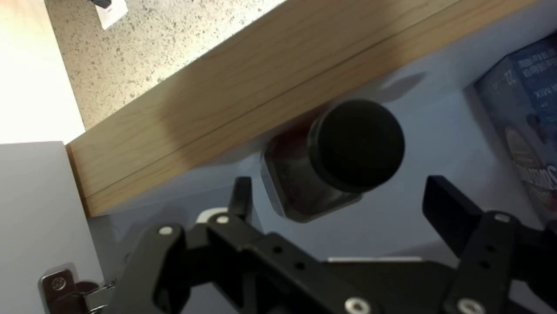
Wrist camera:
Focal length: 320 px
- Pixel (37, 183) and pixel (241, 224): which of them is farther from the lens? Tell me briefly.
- Pixel (37, 183) is deeper.
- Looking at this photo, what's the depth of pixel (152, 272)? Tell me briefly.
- The camera is 8.8 cm from pixel (152, 272).
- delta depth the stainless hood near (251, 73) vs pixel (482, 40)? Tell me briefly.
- No stainless hood in view, so I can't say.
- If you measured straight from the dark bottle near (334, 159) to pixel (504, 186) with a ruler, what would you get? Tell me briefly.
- The distance is about 35.1 cm.
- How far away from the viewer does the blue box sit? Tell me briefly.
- Approximately 25.7 cm.
